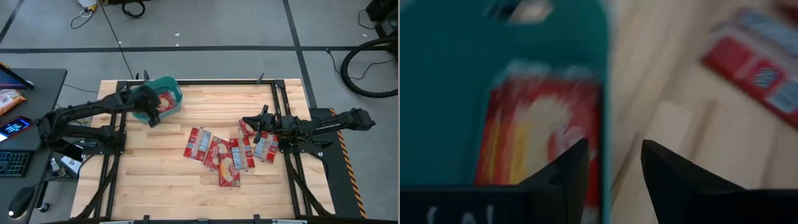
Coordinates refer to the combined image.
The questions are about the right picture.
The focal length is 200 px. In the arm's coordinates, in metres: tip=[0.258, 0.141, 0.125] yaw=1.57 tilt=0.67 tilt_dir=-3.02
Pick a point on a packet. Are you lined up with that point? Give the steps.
Packet: at (539, 140)
Going straight down, the gripper lands at: (621, 165)
Gap right in the picture ≈ -0.076 m
Gap up in the picture ≈ 0.021 m
Picture right, in the arm's axes = (cos(yaw), sin(yaw)) = (cos(1.57), sin(1.57)) = (0.001, 1.000)
Picture up, in the arm's axes = (-sin(yaw), cos(yaw)) = (-1.000, 0.001)
Move = gap right × picture right + gap up × picture up = -0.076 × (0.001, 1.000) + 0.021 × (-1.000, 0.001) = (-0.021, -0.076) m
Target = tip + move = (0.258, 0.141) + (-0.021, -0.076) = (0.237, 0.065) m
Distance to move = √((-0.021)² + (-0.076)²) = 0.079 m
Lined up (within 0.02 m)? 0.079 ≥ 0.02, so no
